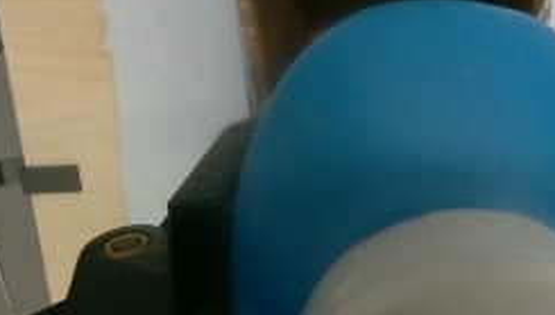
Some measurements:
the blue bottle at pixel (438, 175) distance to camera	0.065 m
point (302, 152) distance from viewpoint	0.073 m
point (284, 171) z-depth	0.074 m
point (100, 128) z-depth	0.382 m
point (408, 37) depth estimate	0.076 m
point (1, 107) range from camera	1.123 m
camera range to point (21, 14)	0.371 m
